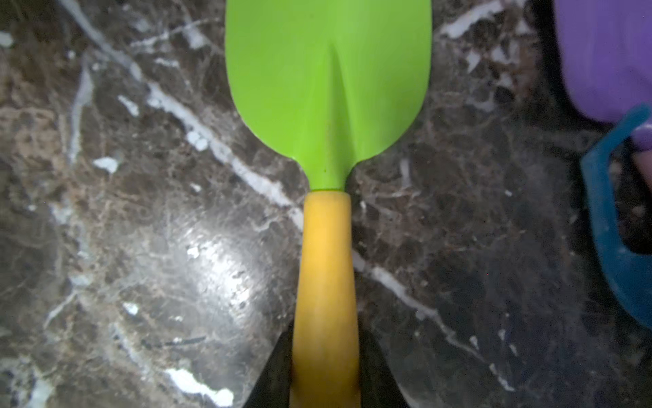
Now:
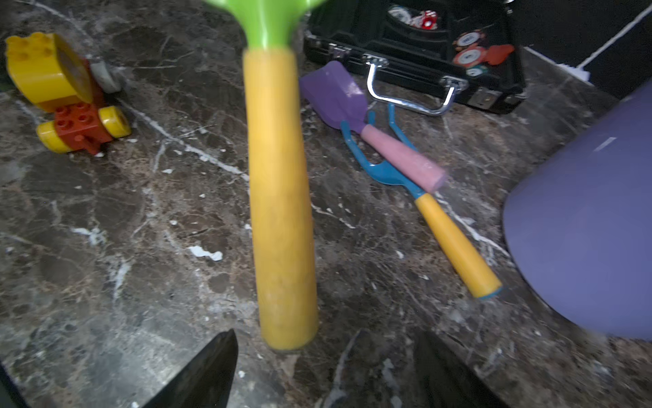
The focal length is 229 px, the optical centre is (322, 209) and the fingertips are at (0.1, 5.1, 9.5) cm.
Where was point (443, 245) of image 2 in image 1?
out of view
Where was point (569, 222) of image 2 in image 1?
out of view
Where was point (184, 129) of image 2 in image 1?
[143, 20]
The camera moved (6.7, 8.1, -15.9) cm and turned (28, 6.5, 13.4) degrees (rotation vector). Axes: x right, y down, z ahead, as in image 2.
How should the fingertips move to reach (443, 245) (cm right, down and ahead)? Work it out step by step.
Same point in image 1: out of view, so can't triangulate
Depth ≈ 22.1 cm
Right of the camera ≈ 11.7 cm
Down from the camera ≈ 3.3 cm
From the fingertips = (right, down, depth) - fingertips = (11.7, 3.3, 22.1) - (0.1, 5.1, 9.5) = (11.6, -1.8, 12.6) cm
Is that point where the fingertips would close? no
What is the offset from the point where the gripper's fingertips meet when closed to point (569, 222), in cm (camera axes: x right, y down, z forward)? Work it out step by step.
Same point in image 1: out of view, so can't triangulate
Depth ≈ 17.4 cm
Right of the camera ≈ 18.9 cm
Down from the camera ≈ 0.9 cm
From the fingertips = (right, down, depth) - fingertips = (18.9, 0.9, 17.4) - (0.1, 5.1, 9.5) = (18.8, -4.2, 7.9) cm
Is that point where the fingertips would close? no
